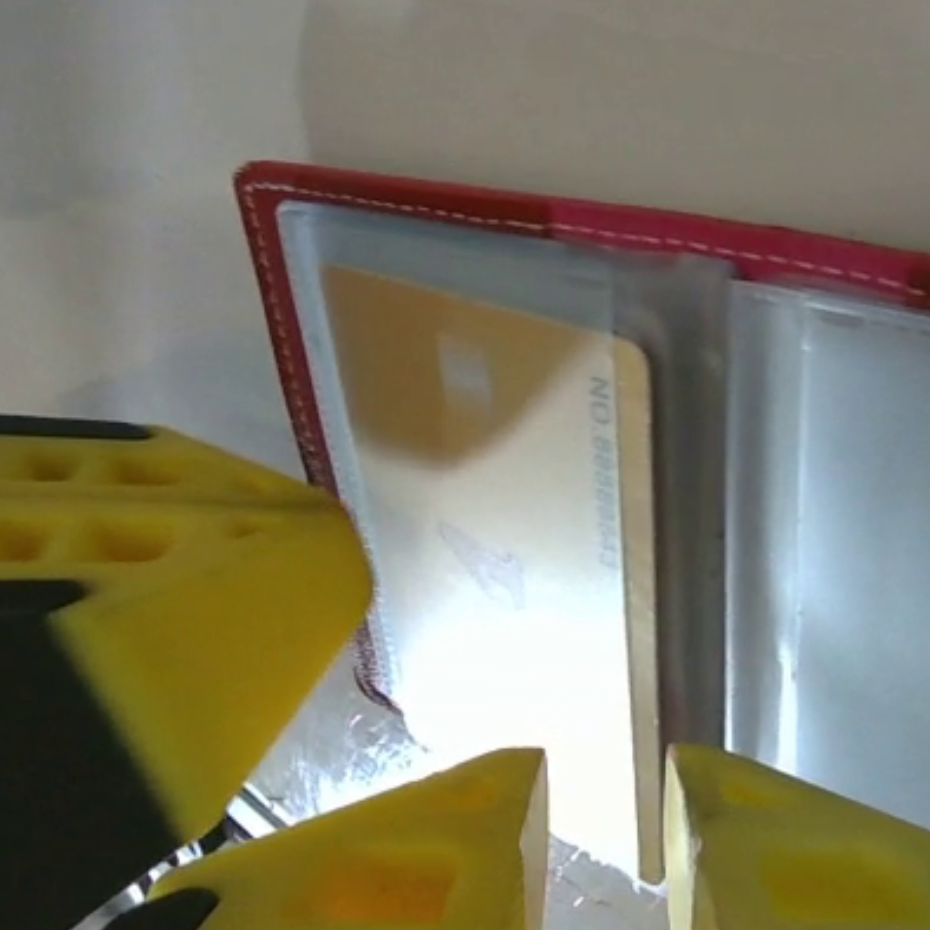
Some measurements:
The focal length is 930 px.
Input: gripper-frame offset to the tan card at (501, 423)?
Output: 0.014 m to the left / 0.023 m up / 0.039 m forward
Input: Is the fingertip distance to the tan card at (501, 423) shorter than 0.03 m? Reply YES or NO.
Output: NO
